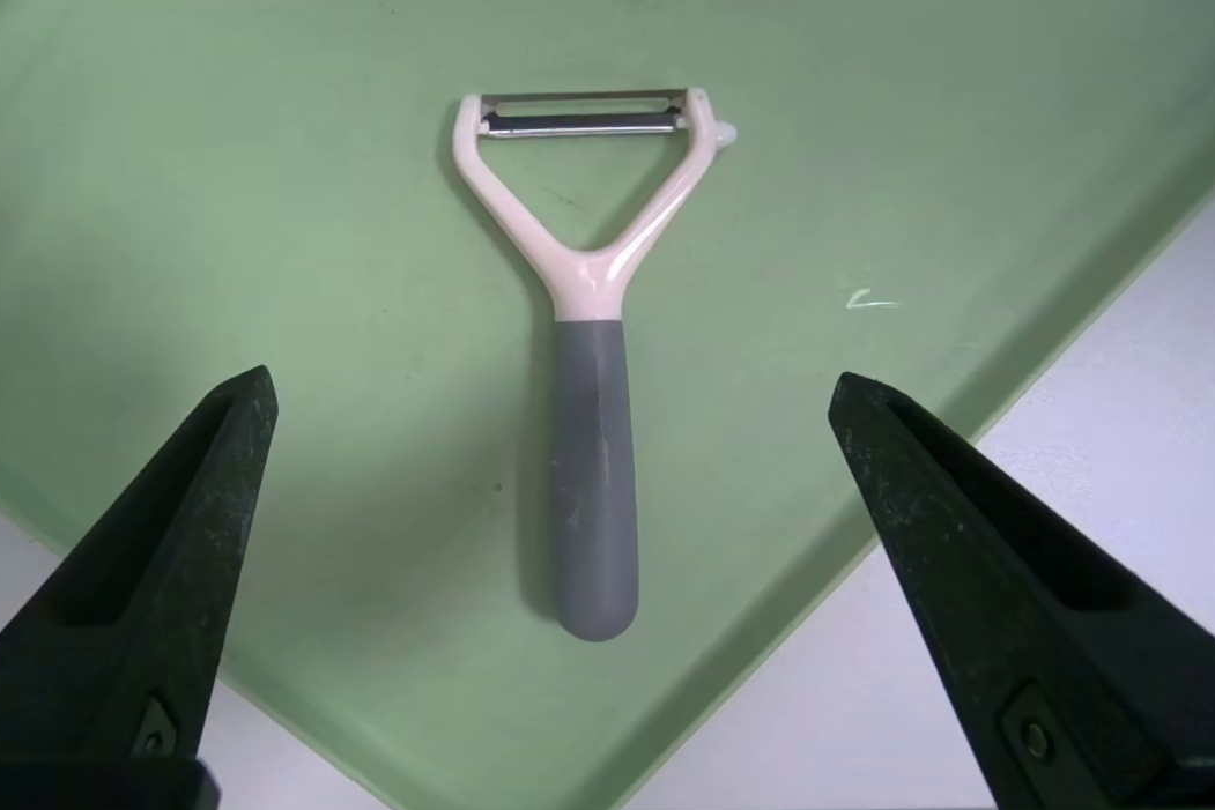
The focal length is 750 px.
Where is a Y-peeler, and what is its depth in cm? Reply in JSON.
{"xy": [585, 275], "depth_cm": 18.7}
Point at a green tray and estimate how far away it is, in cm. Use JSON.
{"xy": [133, 203], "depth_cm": 19.5}
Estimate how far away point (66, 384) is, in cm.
20.2
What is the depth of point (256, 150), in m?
0.194
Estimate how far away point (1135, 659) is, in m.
0.068
